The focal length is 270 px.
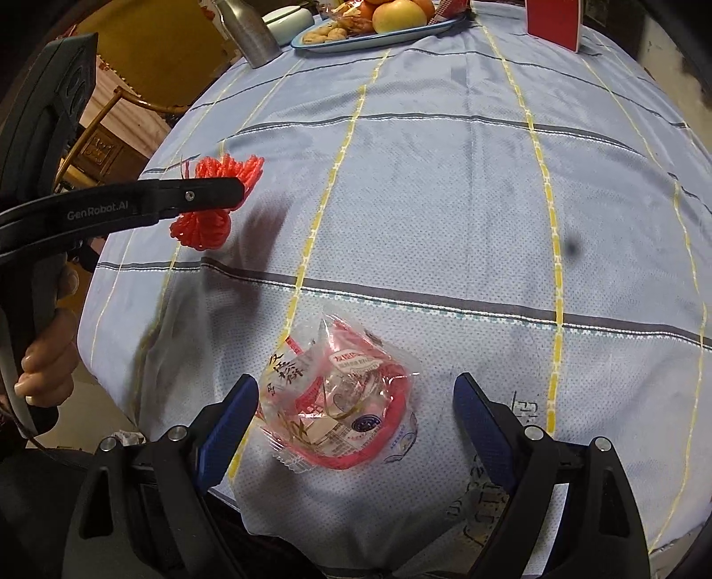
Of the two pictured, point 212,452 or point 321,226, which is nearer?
point 212,452

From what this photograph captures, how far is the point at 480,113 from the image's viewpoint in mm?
177

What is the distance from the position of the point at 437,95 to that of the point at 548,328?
226mm

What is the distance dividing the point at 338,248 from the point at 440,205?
73 mm

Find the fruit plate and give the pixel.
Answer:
(400, 33)

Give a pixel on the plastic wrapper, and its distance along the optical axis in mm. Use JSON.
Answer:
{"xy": [342, 401], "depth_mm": 110}

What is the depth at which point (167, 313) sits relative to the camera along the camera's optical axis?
0.688 feet

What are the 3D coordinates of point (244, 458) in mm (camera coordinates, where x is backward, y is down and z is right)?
(-145, 98, -72)

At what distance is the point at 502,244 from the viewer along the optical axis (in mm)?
145

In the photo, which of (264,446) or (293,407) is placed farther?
(264,446)

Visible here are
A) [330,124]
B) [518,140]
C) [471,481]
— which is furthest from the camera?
[330,124]

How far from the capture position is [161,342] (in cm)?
20.1

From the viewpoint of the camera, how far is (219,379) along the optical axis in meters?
0.172

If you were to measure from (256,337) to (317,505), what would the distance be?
0.114 metres

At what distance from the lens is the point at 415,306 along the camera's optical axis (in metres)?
0.151

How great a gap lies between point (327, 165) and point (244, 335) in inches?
5.75

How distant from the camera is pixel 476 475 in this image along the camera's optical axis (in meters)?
0.110

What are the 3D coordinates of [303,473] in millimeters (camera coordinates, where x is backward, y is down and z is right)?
(-135, 98, -31)

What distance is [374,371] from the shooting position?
11.4 cm
